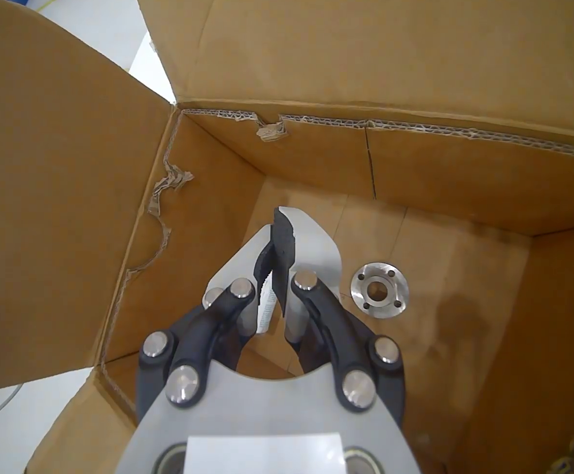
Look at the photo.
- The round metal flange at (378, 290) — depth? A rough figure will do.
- The depth is 25 centimetres.
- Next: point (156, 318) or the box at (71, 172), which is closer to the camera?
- The box at (71, 172) sits closer.
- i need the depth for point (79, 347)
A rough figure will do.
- The camera is 17 centimetres from point (79, 347).
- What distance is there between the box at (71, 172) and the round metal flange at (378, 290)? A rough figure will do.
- About 27 centimetres, straight-line.
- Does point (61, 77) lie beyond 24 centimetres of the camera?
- No.
